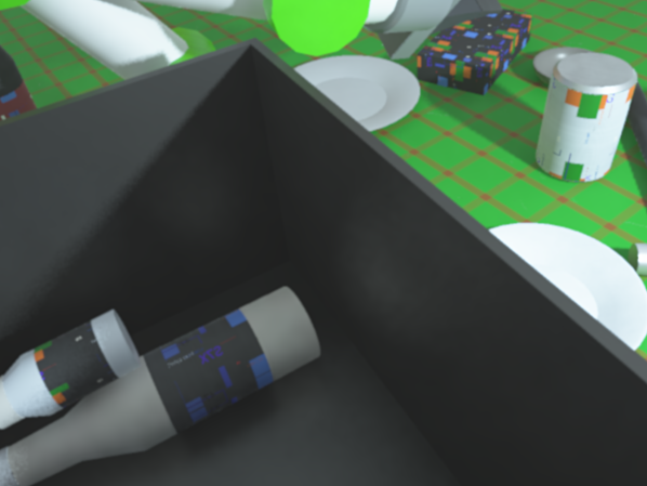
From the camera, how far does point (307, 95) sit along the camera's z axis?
0.344m

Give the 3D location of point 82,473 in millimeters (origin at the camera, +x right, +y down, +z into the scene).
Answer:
(-169, 161, 419)

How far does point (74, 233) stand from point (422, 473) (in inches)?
11.47

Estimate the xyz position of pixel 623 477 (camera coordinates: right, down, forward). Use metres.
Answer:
(0.115, 0.089, 0.228)

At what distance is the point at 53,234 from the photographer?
1.333 ft

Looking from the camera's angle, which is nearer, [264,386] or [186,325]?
[264,386]

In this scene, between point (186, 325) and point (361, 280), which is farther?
point (186, 325)

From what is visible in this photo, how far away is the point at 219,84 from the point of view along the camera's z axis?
40.1 centimetres

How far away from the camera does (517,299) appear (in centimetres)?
24.0

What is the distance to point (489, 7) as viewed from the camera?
0.572 m

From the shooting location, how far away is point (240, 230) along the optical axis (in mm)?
493

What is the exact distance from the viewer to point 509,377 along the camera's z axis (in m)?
0.273

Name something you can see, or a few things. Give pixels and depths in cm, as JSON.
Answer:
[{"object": "bottle", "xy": [62, 371], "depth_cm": 36.8}, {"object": "box", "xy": [474, 51], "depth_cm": 72.6}, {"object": "can", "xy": [584, 116], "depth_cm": 53.7}]

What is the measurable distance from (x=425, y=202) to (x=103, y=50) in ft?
1.018

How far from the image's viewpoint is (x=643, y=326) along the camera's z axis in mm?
443

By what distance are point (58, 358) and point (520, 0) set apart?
0.857m

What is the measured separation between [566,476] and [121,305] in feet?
1.141
